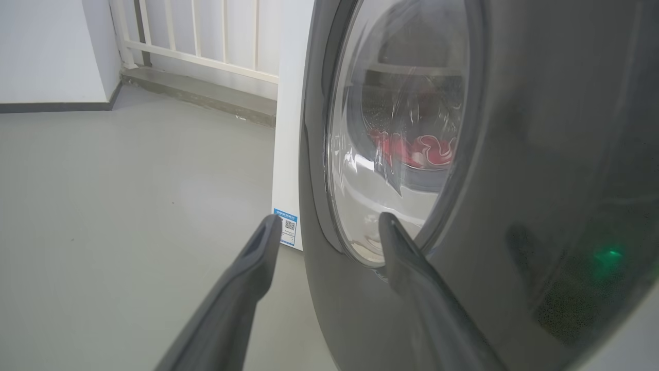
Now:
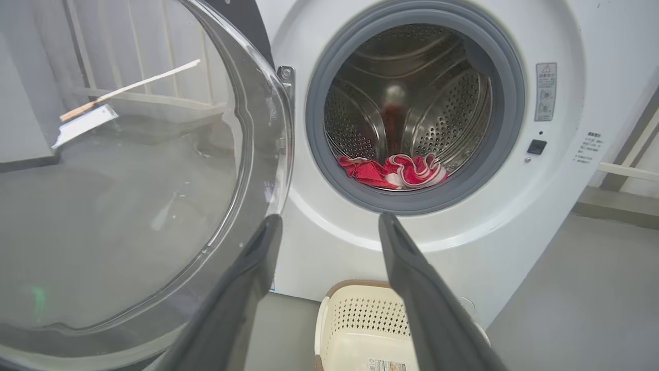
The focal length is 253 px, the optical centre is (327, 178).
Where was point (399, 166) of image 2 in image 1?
[426, 146]
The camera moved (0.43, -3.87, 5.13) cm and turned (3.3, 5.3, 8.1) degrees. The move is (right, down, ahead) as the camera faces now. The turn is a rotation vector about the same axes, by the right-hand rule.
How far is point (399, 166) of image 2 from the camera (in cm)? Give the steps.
In image 1: (426, 146)
Lens distortion: small
Without the rotation = (426, 146) rotated by (-3.3, -5.3, -8.1) degrees = (395, 150)
Shift in y = 150 - 166 = -16 px
Pixels from centre = 150 - 178 = -28 px
Depth = (focal length * move down - pixels from centre * move ahead) / shift = (253 * (-3.87) - (-28) * 5.13) / (-16) = (-979.11 - (-143.64)) / (-16) = -835.47 / (-16) = 52.2 cm
